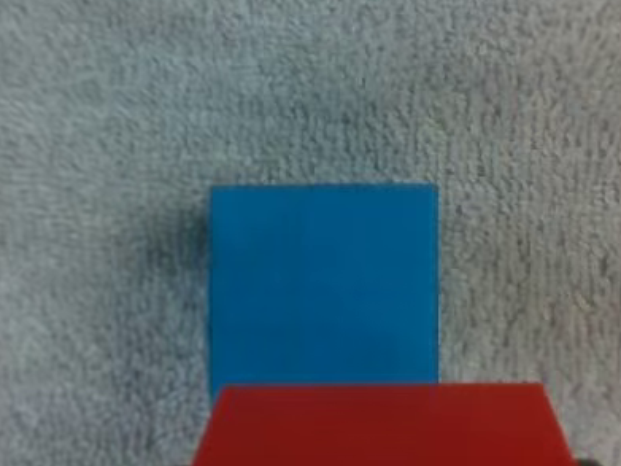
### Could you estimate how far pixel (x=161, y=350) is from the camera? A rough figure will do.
21 cm.

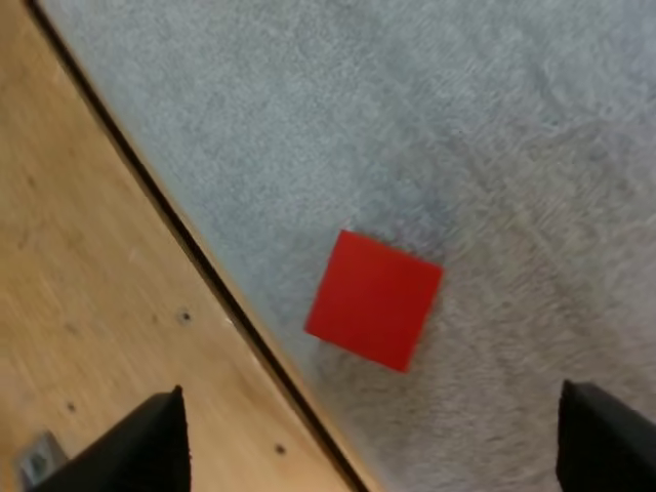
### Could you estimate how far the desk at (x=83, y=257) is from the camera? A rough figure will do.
28 cm.

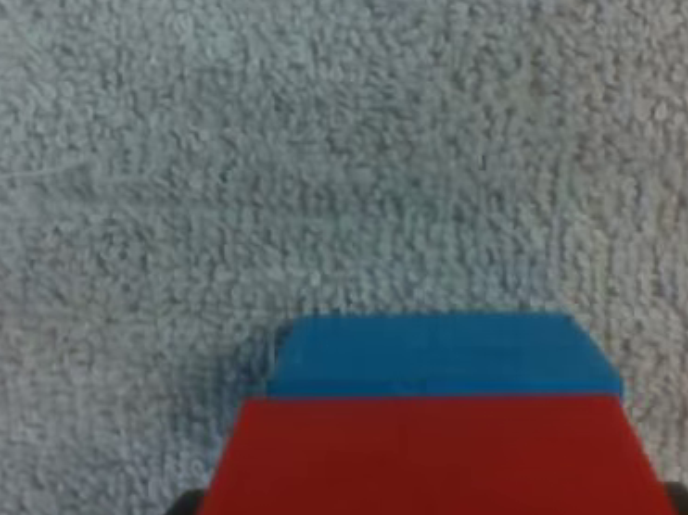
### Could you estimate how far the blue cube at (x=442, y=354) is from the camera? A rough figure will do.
13 cm.

